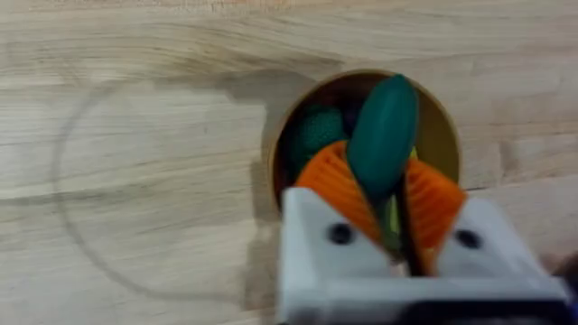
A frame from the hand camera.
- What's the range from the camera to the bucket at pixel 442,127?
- Roughly 27.2 centimeters.
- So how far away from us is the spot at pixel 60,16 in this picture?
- 29.7 centimeters or so.
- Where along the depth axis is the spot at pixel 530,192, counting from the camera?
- Approximately 35.7 centimeters.
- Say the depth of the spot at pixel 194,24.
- The spot at pixel 194,24 sits about 31.4 centimeters away.
